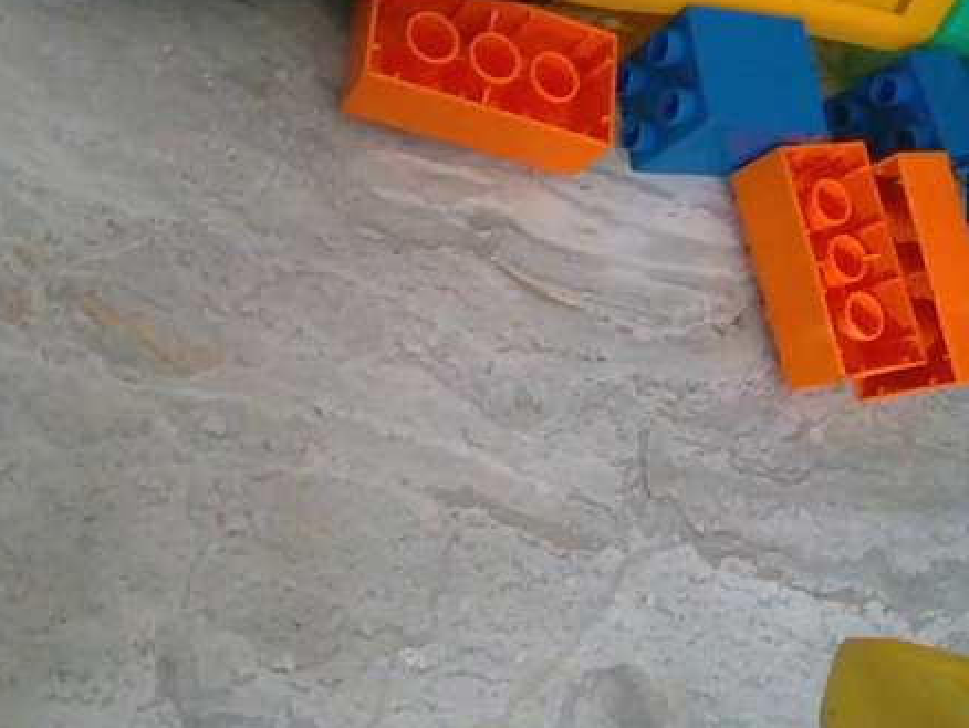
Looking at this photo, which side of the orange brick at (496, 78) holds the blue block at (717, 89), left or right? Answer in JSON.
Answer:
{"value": "right"}
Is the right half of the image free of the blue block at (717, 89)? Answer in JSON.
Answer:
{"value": "no"}
